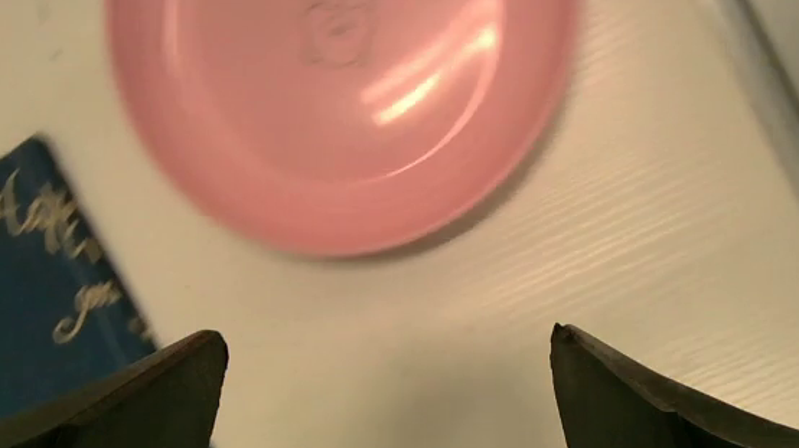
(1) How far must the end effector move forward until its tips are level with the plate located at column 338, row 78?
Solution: ~0.143m
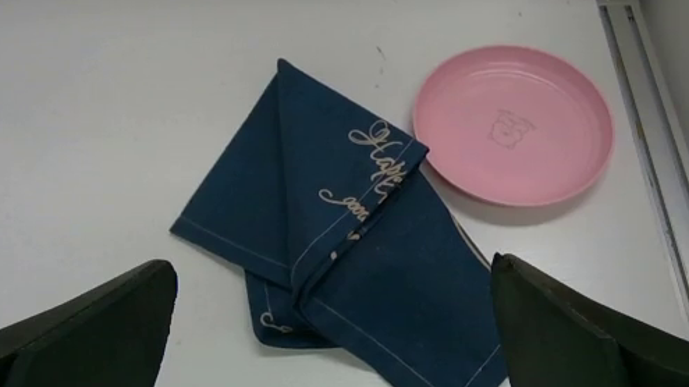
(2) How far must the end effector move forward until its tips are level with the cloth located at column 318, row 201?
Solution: ~0.222m
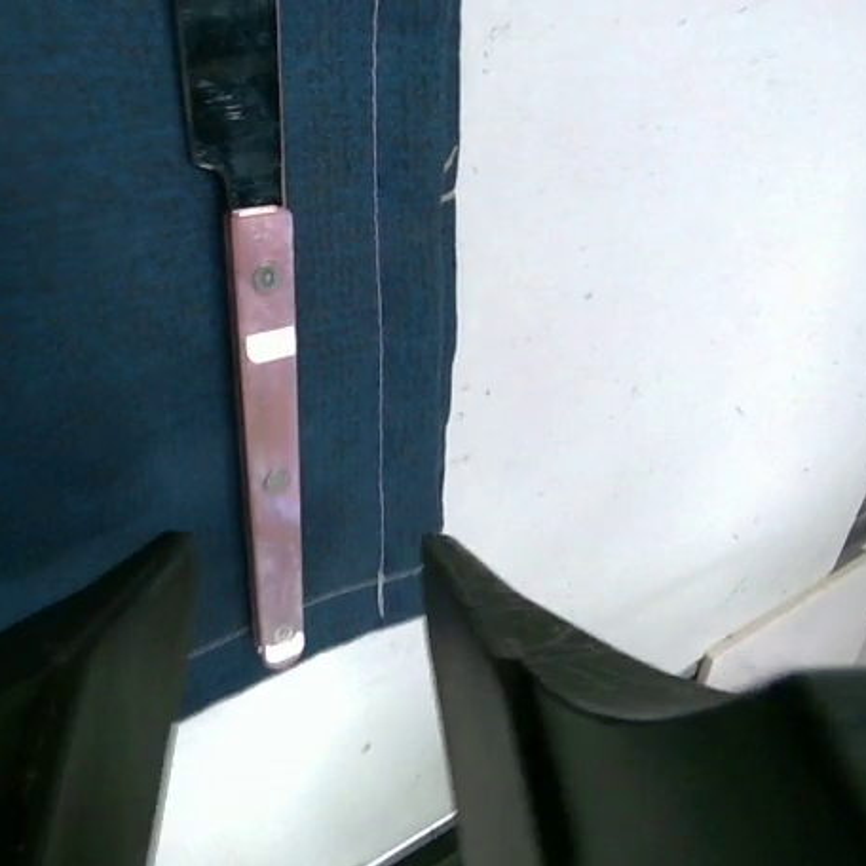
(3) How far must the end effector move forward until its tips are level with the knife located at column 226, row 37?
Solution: ~0.049m
